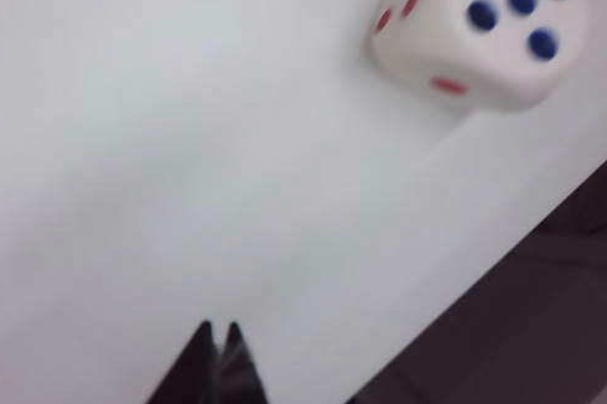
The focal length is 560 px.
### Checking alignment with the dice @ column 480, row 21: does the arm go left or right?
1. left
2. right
2

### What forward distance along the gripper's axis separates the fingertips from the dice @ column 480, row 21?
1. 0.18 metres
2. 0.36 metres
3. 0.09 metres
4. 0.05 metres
1

